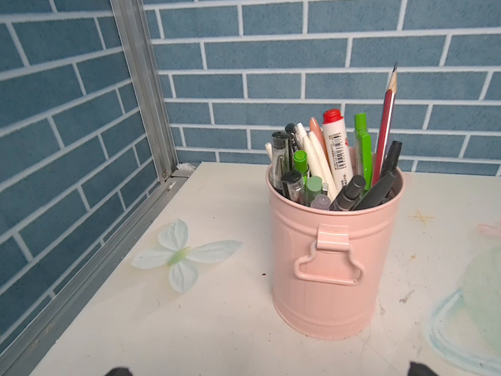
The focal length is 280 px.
[INFO] jaw tip to the pink cup distance: 86 millimetres
